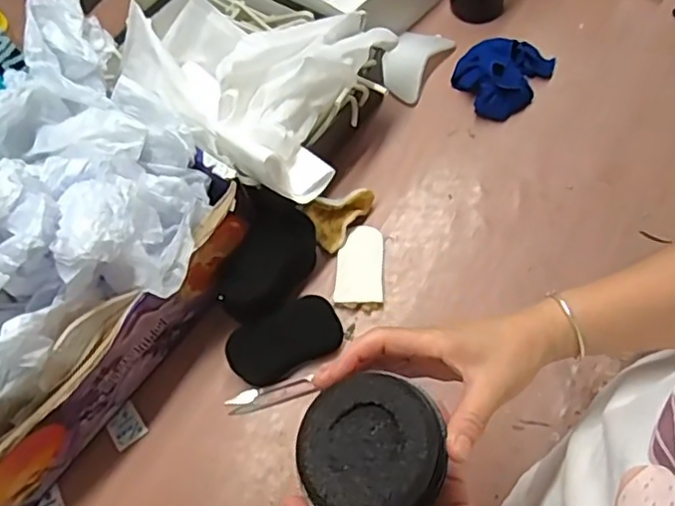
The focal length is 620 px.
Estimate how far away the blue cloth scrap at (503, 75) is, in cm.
83.7
